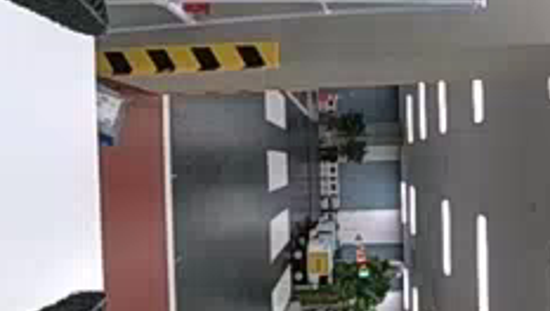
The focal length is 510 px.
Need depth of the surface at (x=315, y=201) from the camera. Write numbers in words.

One thousand one hundred two centimetres.

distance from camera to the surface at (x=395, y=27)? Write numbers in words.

Two hundred three centimetres.

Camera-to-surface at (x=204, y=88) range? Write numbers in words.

Two hundred seventy-seven centimetres.

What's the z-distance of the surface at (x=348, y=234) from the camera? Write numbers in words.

One thousand one hundred nineteen centimetres.

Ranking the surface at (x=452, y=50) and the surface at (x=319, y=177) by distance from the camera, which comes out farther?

The surface at (x=319, y=177).

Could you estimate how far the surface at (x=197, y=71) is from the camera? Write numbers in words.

Two hundred twenty-four centimetres.

